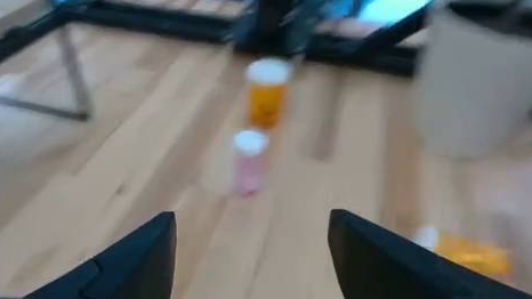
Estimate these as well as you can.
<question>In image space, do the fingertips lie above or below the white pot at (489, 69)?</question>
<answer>below</answer>
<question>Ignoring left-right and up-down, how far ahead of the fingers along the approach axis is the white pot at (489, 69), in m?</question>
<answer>0.238m</answer>
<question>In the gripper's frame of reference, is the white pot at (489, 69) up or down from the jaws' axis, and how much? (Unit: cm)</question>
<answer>up 2.3cm</answer>
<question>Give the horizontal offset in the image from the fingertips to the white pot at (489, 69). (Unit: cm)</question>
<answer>right 22.9cm</answer>
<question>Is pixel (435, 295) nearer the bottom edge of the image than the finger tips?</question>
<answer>yes</answer>
